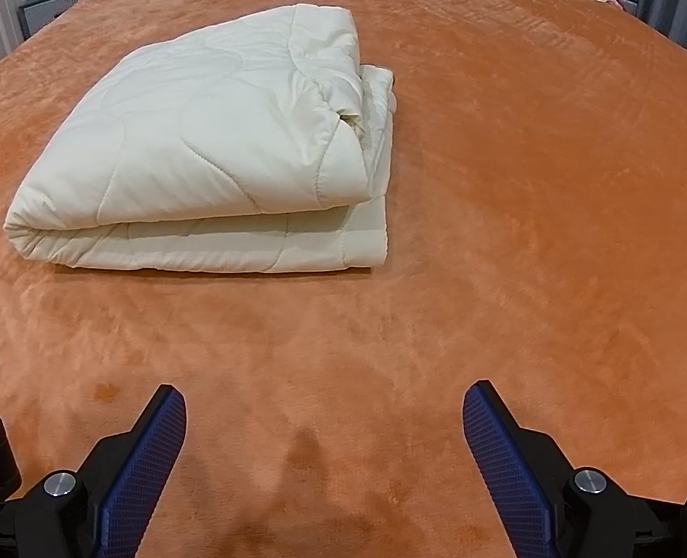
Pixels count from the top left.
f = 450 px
Ranking the spot at pixel (x=342, y=257) and the spot at pixel (x=260, y=430) by distance from the camera, which comes out farther? Answer: Ranking the spot at pixel (x=342, y=257) and the spot at pixel (x=260, y=430) by depth, the farther comes out as the spot at pixel (x=342, y=257).
Please report the distance between the lens and the spot at pixel (x=1, y=10). Answer: Seen from the camera, the spot at pixel (x=1, y=10) lies at a depth of 47in.
Depth reading at the spot at pixel (x=581, y=461)? Answer: From where the picture was taken, the spot at pixel (x=581, y=461) is about 8in away.
